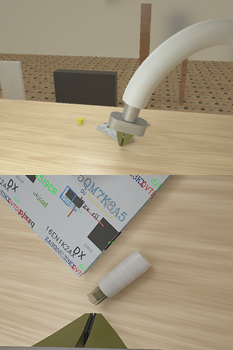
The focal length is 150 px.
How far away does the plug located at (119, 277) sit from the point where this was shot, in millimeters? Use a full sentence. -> In this image, the depth of the plug located at (119, 277) is roughly 114 mm.
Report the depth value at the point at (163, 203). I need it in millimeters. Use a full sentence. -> Judging by eye, the point at (163, 203) is 109 mm from the camera.
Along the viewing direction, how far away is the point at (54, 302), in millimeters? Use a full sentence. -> The range from the camera to the point at (54, 302) is 149 mm.
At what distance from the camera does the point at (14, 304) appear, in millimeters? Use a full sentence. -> The distance between the lens and the point at (14, 304) is 163 mm.
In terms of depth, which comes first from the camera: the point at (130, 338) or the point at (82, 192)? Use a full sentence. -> Between the point at (82, 192) and the point at (130, 338), the nearer to the camera turns out to be the point at (82, 192).
